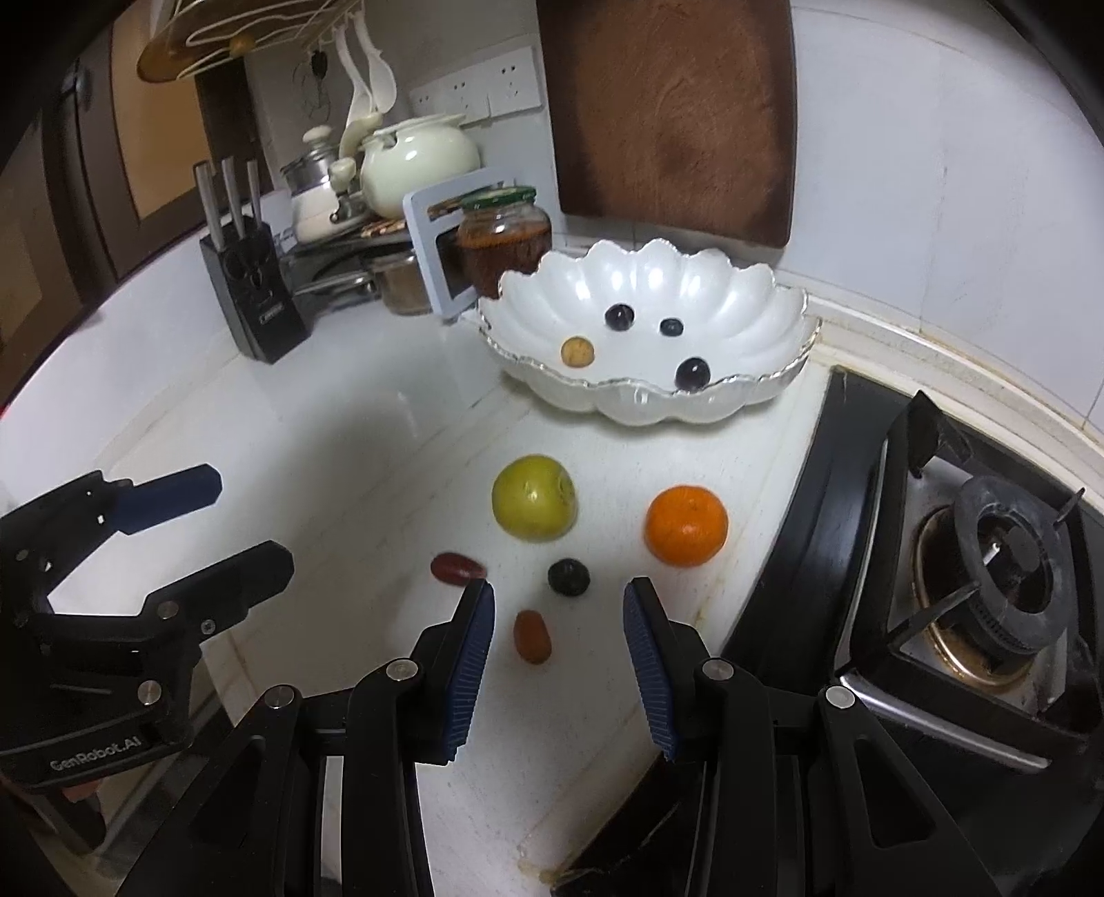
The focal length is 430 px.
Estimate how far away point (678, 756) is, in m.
0.065
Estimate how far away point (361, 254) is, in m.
0.466
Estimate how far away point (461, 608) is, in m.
0.102
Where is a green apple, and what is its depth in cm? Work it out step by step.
Location: (535, 506)
Opposite edges: (534, 455), (534, 541)
Size in pixels = 541 - 455 = 86 px
True size: about 4.7 cm
Depth = focal length * true size / size in pixels = 430 * 4.7 / 86 = 23.5 cm
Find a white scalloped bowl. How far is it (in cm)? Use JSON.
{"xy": [753, 331], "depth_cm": 35.3}
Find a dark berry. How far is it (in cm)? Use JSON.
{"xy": [691, 375], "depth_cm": 30.4}
